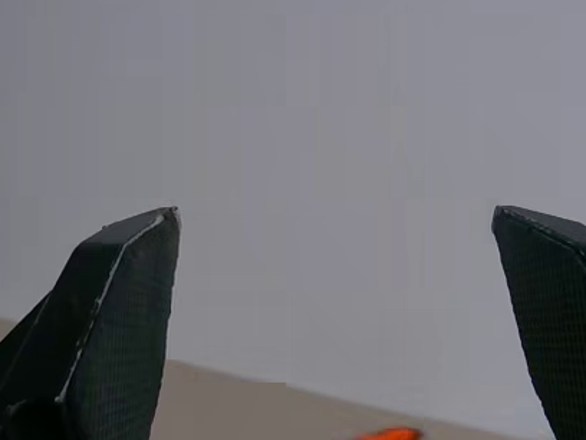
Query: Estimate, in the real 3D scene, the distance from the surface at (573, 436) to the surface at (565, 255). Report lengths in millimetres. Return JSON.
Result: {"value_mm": 24}
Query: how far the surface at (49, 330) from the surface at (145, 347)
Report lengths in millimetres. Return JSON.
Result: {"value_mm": 20}
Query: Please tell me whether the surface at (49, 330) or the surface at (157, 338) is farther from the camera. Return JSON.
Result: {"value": "surface at (157, 338)"}
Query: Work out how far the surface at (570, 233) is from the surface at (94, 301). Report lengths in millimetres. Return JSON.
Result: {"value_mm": 65}
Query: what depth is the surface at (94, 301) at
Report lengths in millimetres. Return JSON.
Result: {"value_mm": 68}
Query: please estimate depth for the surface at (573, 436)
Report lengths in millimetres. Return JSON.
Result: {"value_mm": 79}
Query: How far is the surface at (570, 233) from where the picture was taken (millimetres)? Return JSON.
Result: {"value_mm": 82}
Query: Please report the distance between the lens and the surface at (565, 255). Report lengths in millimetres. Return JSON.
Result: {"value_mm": 79}
